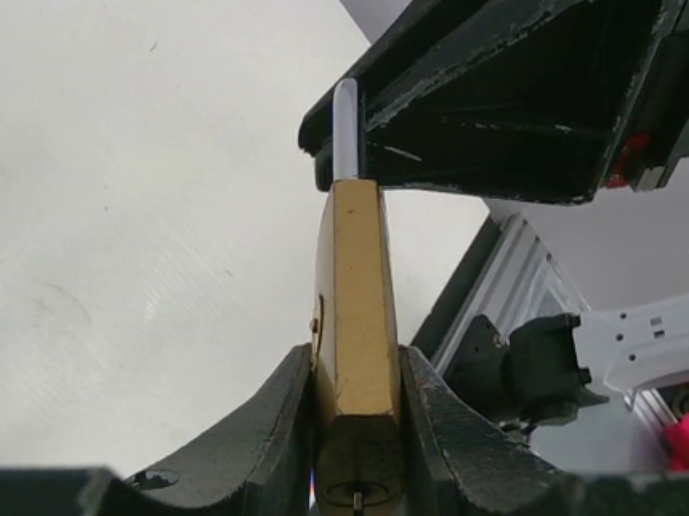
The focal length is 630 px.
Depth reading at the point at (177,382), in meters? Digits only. 0.43
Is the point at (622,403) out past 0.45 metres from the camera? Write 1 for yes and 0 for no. 1
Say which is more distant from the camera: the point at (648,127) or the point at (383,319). point at (648,127)
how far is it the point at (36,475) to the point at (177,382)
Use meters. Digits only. 0.41
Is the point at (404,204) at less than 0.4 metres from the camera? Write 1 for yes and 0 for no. 0
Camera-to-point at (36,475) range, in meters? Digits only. 0.03
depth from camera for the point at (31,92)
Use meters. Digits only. 0.44
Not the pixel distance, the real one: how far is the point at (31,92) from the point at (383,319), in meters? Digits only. 0.42
